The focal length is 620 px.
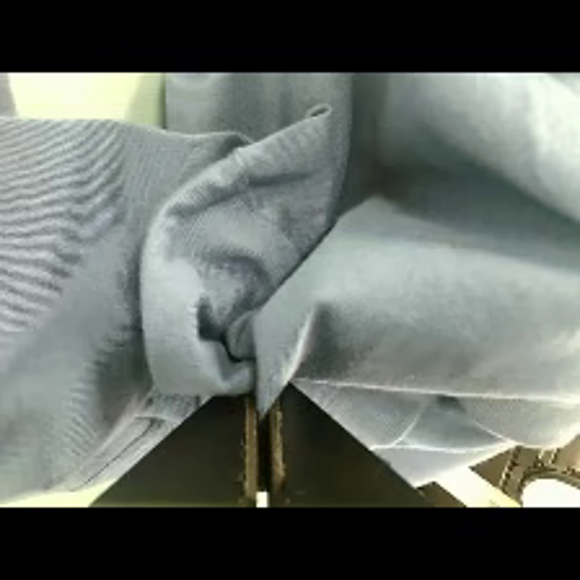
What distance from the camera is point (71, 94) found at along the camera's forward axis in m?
0.146
